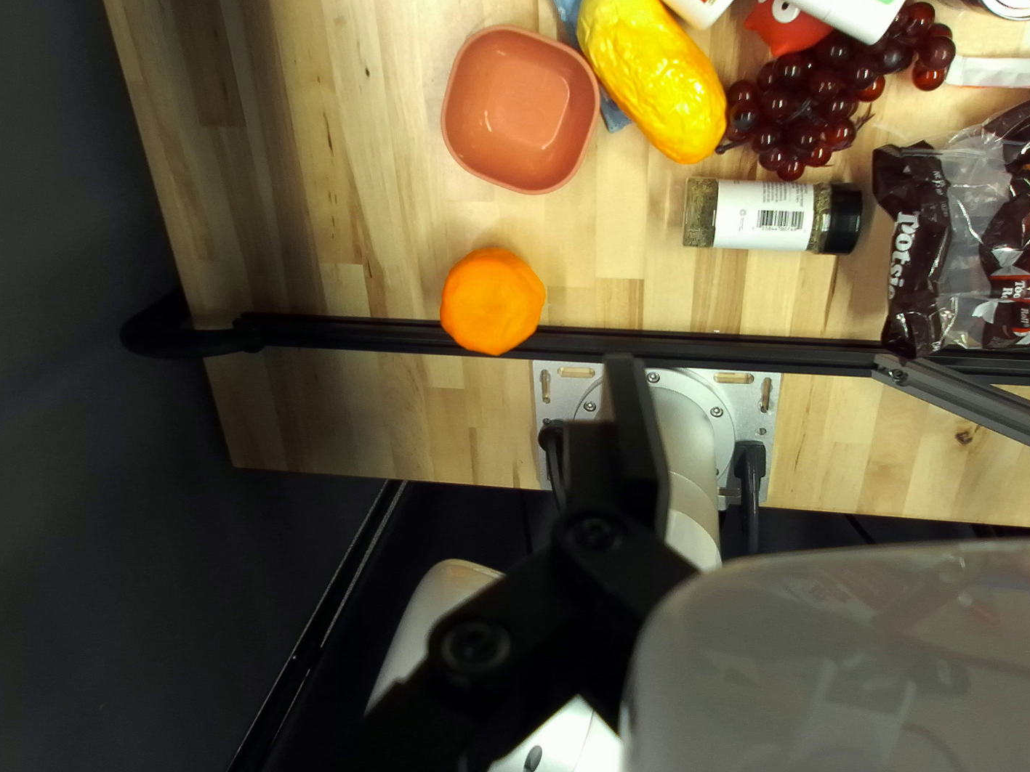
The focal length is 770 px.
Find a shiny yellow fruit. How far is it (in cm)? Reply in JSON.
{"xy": [654, 70], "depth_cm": 43.7}
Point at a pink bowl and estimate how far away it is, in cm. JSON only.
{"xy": [523, 86], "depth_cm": 48.9}
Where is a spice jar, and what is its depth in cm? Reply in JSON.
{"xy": [746, 215], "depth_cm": 47.3}
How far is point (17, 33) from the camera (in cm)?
49.3
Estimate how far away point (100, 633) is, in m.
0.588
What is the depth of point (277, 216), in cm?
57.7
